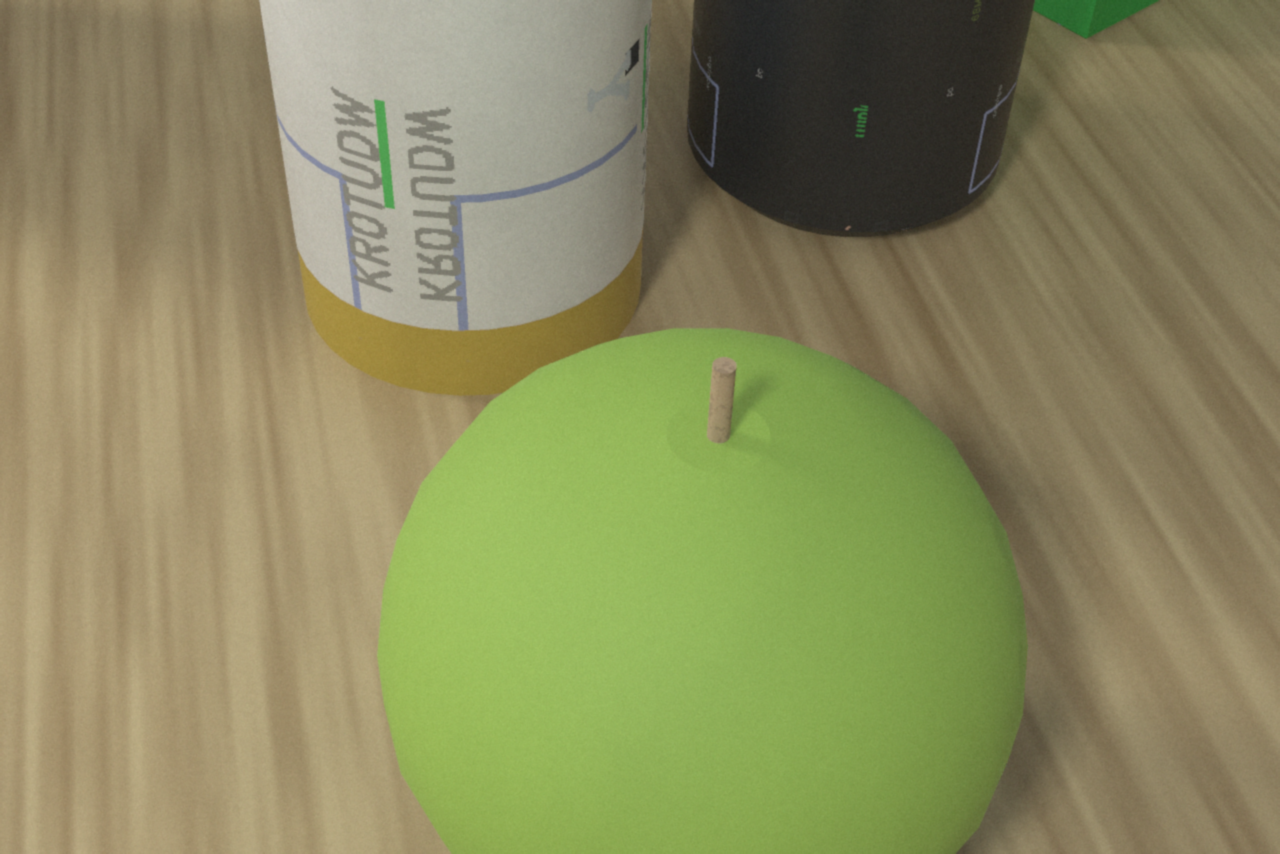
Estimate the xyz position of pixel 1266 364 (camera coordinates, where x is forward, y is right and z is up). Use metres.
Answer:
(0.295, 0.111, 0.011)

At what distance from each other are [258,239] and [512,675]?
6.51 inches

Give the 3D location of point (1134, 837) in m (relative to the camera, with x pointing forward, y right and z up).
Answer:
(0.226, 0.067, -0.056)

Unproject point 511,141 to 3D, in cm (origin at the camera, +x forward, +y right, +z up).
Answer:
(24.9, -1.9, 4.3)

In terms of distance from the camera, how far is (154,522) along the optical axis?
0.859 ft

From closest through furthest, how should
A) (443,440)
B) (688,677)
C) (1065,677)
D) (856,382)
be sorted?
(688,677)
(856,382)
(1065,677)
(443,440)

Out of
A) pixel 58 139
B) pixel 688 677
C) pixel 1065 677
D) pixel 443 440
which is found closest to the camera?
pixel 688 677

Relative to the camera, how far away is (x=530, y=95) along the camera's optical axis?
244 millimetres

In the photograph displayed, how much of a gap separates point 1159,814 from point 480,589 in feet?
0.361

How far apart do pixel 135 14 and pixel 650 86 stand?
0.381ft

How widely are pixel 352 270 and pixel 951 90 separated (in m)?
0.109

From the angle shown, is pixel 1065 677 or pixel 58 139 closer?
pixel 1065 677

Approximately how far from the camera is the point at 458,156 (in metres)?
0.249

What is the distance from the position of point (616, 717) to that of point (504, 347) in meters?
0.121

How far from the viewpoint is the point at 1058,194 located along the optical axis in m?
0.329

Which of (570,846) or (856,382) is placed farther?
(856,382)

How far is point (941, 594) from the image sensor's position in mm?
175

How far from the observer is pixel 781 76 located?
29.1cm

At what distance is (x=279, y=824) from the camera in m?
0.224

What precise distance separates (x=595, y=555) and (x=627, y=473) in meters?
0.010

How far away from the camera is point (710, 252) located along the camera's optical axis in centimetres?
31.3

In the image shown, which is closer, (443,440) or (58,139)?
(443,440)

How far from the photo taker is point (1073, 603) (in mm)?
255
